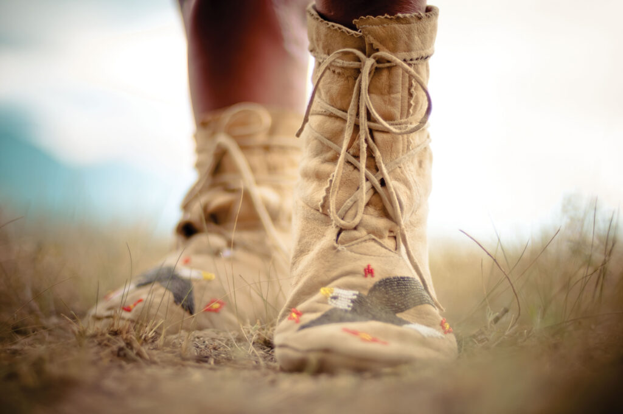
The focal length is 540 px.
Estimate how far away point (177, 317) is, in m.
0.41
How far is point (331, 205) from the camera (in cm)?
33.3
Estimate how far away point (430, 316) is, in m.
0.32
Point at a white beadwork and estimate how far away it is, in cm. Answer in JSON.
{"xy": [424, 330], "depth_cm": 29.9}
